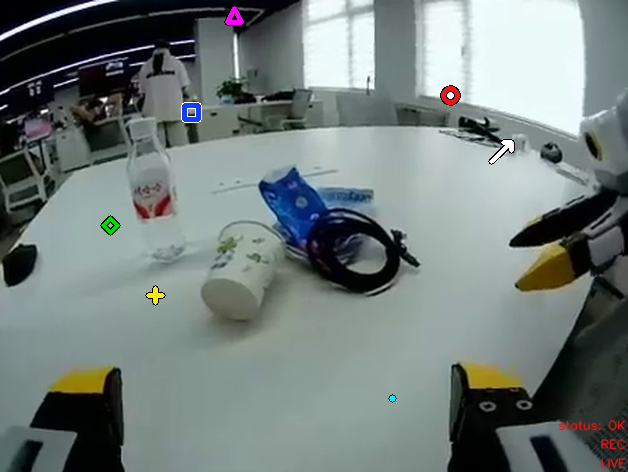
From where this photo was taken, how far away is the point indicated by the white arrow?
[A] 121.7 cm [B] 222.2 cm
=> [A]
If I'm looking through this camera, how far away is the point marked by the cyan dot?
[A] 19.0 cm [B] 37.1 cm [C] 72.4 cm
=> [A]
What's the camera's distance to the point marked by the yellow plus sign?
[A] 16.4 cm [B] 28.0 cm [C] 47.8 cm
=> [B]
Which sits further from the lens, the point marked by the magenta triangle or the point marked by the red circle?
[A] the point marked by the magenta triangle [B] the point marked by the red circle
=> [A]
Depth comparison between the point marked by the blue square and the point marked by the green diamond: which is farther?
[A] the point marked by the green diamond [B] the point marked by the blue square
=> [B]
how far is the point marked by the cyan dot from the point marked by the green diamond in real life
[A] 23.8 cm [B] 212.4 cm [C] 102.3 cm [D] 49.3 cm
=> [D]
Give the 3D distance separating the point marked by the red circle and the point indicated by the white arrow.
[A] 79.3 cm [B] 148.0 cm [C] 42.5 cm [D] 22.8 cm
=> [B]
